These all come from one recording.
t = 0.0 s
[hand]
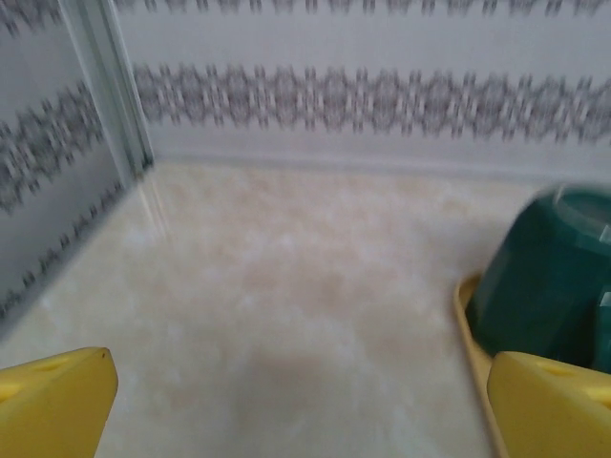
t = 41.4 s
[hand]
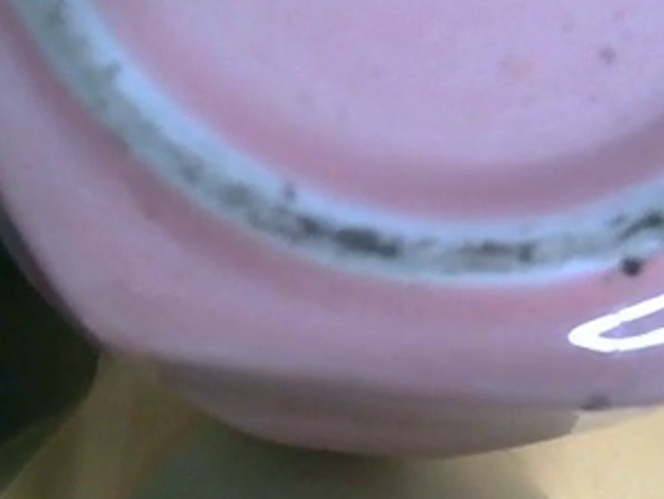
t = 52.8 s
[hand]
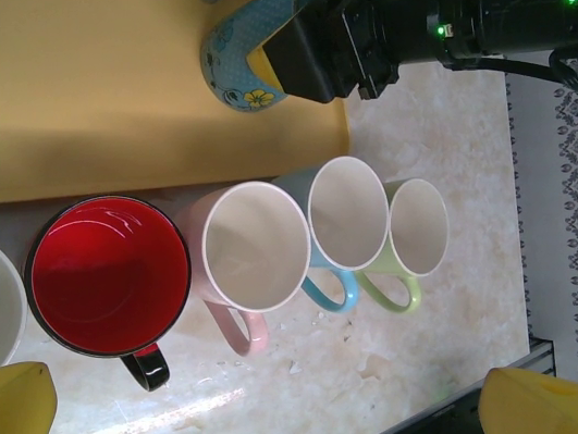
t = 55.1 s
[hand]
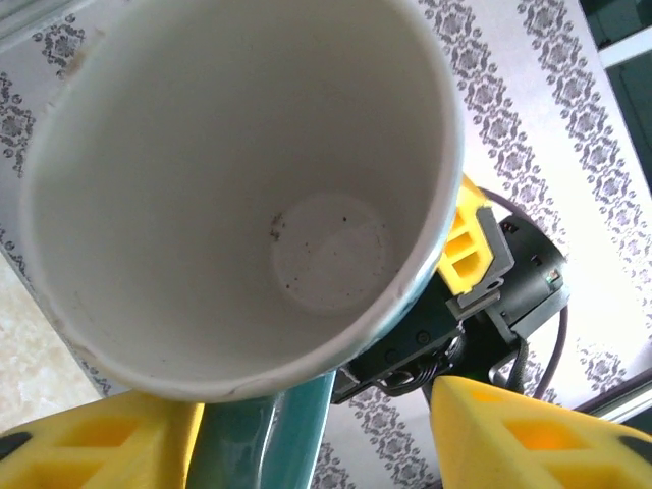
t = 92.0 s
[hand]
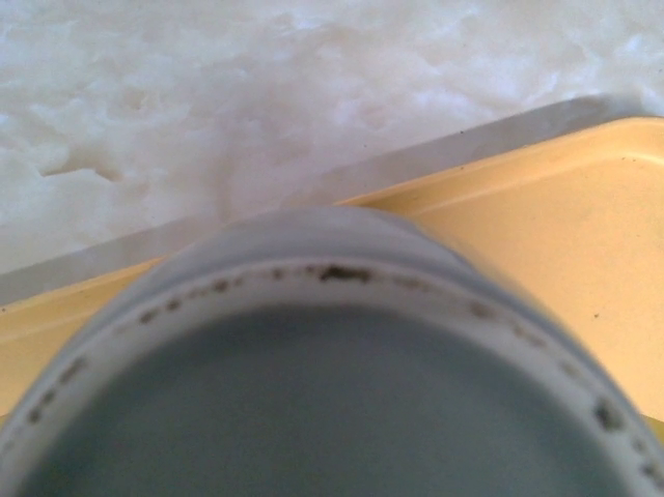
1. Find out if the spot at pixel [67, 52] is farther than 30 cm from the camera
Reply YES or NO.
NO
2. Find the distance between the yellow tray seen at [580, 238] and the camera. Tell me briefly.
Looks like 12.9 cm.
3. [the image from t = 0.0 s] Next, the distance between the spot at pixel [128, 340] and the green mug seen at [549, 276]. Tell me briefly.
Best guess: 28.2 cm.
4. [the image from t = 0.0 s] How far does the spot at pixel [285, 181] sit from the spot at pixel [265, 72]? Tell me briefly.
About 13.1 cm.
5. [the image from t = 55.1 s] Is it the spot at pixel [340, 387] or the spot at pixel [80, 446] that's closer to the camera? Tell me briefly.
The spot at pixel [80, 446] is closest.
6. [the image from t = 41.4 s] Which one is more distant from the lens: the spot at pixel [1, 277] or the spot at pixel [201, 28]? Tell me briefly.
The spot at pixel [1, 277] is the farther one.
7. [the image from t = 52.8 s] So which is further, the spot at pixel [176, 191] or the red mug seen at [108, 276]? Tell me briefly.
Farther: the spot at pixel [176, 191]
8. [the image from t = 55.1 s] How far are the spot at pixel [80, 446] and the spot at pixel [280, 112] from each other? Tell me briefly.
Approximately 8.8 cm.
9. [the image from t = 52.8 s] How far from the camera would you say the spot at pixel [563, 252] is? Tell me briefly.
It's roughly 70.7 cm from the lens.
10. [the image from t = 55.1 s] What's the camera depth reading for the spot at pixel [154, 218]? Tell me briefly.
Depth: 10.3 cm.
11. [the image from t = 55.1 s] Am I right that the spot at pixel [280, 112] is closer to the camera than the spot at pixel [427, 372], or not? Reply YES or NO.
YES
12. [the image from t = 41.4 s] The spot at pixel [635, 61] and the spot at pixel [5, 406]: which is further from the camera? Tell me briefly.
That's the spot at pixel [5, 406].
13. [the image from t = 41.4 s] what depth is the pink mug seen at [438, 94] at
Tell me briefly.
Approximately 4.2 cm.
